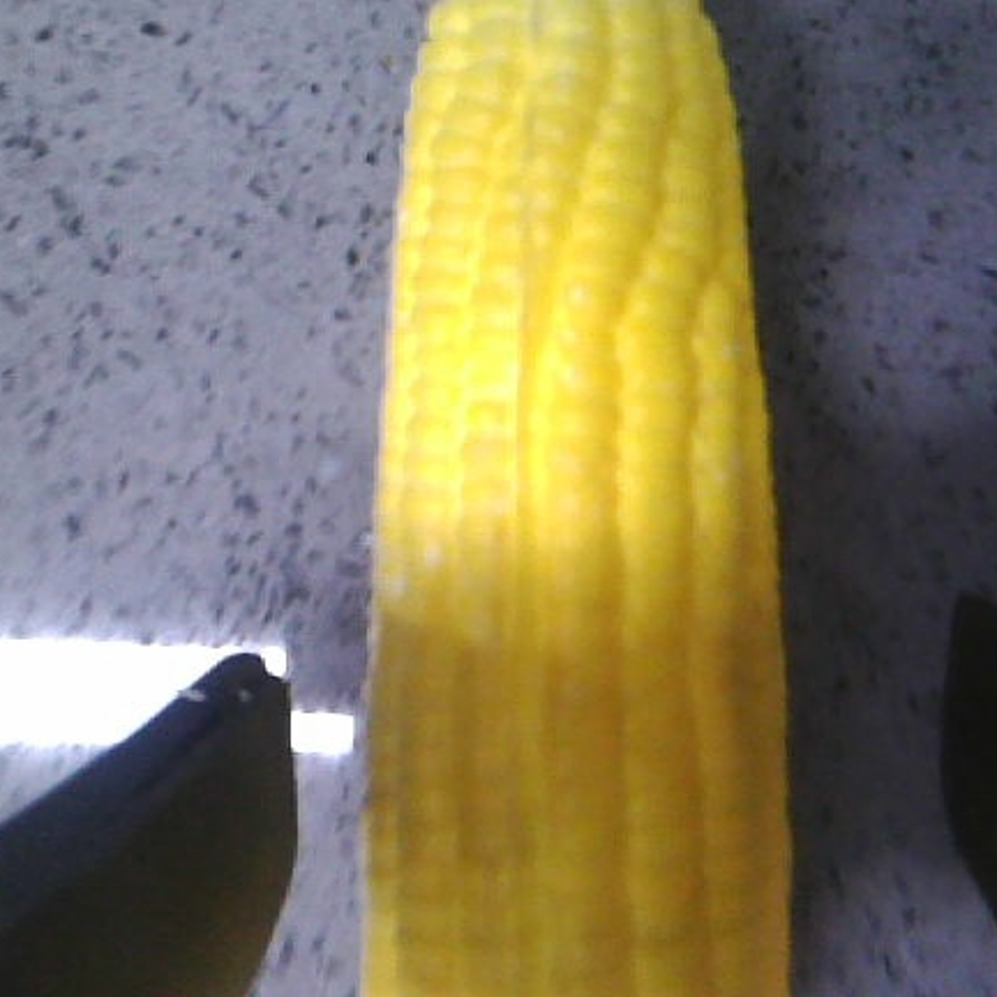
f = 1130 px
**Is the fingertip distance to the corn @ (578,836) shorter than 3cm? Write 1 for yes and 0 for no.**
1

